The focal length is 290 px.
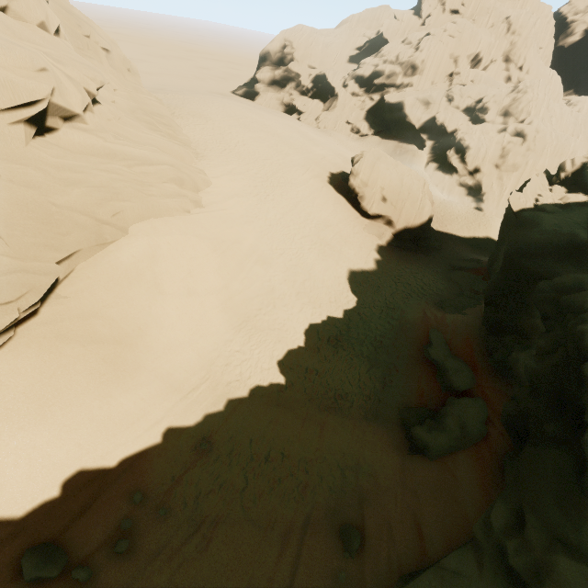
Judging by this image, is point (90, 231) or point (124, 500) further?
point (90, 231)

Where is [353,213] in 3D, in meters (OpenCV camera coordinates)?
(5.53, -7.50, 27.44)

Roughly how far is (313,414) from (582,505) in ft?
27.0

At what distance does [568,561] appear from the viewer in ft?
20.3

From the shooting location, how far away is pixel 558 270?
12.2 meters

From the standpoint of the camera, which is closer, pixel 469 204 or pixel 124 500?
pixel 124 500

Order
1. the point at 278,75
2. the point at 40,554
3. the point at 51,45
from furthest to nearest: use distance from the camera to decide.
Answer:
the point at 278,75 > the point at 51,45 > the point at 40,554

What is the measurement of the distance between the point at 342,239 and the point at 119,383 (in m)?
18.5

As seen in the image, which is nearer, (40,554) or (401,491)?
(40,554)

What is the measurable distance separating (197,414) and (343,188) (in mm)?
26519

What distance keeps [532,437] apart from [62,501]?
488 inches

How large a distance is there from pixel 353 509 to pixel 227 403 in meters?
5.65

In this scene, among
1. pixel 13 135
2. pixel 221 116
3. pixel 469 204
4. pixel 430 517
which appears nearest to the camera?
pixel 430 517

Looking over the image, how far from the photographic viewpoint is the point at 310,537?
8.42 meters

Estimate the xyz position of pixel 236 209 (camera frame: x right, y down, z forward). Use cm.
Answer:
(-406, -595, 2081)

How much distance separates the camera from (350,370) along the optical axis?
15.2 meters

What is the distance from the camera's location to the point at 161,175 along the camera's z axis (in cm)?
1609

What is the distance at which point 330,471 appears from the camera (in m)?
10.4

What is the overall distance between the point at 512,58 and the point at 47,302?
77.8m

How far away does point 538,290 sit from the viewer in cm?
1084

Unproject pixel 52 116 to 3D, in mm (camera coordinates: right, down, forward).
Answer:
(-9376, -6911, 11430)

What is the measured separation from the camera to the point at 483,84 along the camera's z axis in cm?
4700

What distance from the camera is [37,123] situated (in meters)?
10.9
